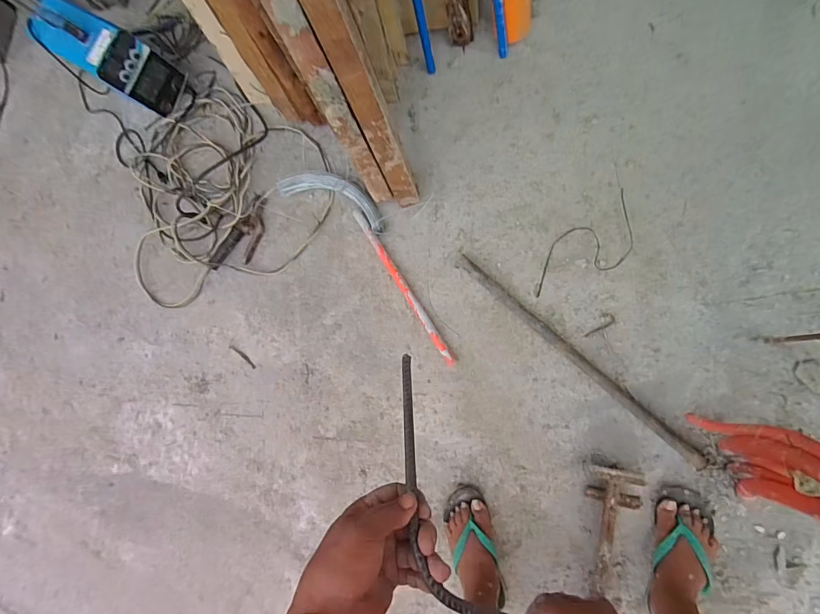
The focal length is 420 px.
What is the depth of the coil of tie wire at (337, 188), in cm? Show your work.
Edge pixels: (277, 183), (383, 226)
Actual span ≈ 29.6 cm
Apparent span = sqrt((383 - 277)^2 + (226 - 183)^2) = 114 px
Distance = focal length * actual span / apparent span = 420 * 29.6 / 114 = 109.1 cm
